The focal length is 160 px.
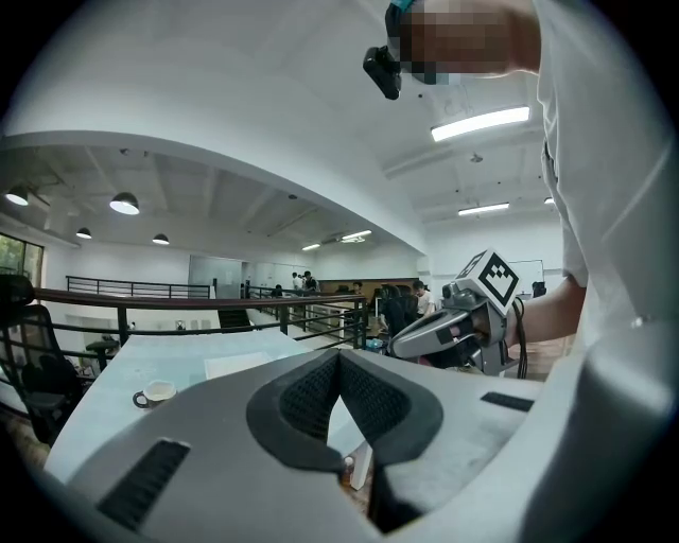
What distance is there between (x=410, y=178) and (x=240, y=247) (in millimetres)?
6367

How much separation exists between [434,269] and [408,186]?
2.730 meters

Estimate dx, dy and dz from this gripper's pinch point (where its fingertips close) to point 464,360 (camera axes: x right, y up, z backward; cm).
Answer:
(17.0, -7.4, -6.8)

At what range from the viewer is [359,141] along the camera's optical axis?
96.86 inches

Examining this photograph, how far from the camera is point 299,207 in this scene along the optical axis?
4691 mm

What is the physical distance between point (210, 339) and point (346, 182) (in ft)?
7.689

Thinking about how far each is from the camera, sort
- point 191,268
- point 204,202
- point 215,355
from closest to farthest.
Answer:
point 215,355 → point 204,202 → point 191,268

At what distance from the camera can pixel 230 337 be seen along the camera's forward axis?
900 mm

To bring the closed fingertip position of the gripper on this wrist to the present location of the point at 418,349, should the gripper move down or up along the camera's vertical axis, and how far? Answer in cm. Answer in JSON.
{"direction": "down", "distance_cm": 4.4}

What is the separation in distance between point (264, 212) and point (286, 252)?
2.214m

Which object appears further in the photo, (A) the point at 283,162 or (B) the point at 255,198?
(B) the point at 255,198

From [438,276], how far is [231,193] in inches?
262.96

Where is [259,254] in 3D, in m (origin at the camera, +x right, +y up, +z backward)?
(-3.408, 0.732, -6.379)

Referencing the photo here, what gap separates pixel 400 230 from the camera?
3.354 metres

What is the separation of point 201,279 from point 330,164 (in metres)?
6.712

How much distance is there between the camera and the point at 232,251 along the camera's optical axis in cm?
571.1

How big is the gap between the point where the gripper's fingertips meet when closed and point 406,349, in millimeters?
116

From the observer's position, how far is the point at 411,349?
18.1 cm

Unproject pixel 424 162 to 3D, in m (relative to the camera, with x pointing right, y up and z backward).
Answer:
(1.581, 2.019, -2.442)

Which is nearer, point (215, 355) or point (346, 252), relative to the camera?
point (215, 355)

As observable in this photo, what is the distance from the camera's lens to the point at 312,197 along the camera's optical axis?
1799 mm

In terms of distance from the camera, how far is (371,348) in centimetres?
203.7

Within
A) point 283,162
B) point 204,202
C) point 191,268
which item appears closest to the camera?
point 283,162

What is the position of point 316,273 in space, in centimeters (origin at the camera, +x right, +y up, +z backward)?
(-99.4, -8.2, -686.1)

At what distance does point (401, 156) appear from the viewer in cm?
267.2

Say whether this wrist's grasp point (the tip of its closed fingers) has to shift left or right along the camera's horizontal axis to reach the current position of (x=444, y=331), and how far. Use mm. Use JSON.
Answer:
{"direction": "right", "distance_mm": 116}

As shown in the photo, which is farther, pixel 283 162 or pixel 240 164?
pixel 283 162
